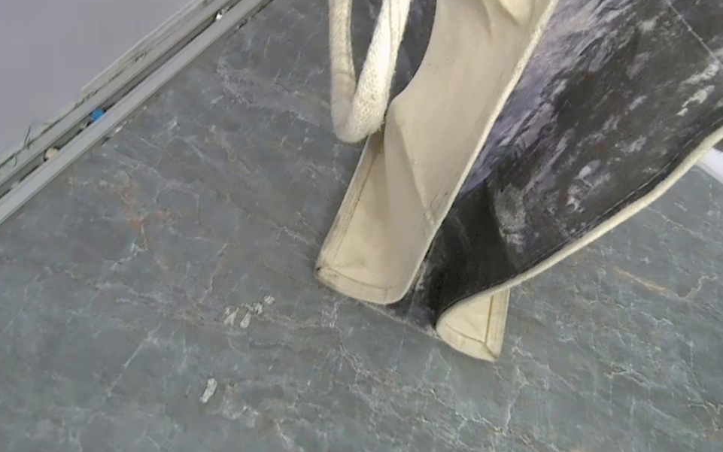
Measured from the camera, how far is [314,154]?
16.84 inches

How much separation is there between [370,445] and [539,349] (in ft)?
0.523

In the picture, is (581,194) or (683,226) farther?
(683,226)

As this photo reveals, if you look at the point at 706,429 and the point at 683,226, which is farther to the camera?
the point at 683,226

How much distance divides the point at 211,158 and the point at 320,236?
0.338ft

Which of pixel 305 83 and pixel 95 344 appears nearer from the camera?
pixel 95 344

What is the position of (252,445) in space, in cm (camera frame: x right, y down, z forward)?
(-6.8, 12.9, 32.2)

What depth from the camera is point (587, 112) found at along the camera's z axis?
25.1 centimetres

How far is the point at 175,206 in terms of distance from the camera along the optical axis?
37.6cm

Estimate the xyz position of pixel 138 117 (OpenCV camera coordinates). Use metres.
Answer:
(-0.173, -0.079, 0.399)

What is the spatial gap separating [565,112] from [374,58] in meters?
0.113

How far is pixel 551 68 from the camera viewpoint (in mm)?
258

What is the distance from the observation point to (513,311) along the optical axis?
41.5 cm

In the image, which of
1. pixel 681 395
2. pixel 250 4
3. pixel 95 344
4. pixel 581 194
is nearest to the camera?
pixel 581 194

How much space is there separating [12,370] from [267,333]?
15.0 centimetres

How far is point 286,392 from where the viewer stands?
1.119 ft

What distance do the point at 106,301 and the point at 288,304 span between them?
0.119 meters

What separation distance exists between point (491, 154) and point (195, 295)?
216mm

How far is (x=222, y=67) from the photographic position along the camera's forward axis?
1.446 feet

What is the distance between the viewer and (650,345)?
0.438m

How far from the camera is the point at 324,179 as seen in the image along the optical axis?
0.420 m

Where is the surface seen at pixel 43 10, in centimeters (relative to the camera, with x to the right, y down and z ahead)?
(-22.0, -14.0, 35.5)

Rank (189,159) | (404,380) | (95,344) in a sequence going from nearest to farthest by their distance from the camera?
(95,344)
(404,380)
(189,159)
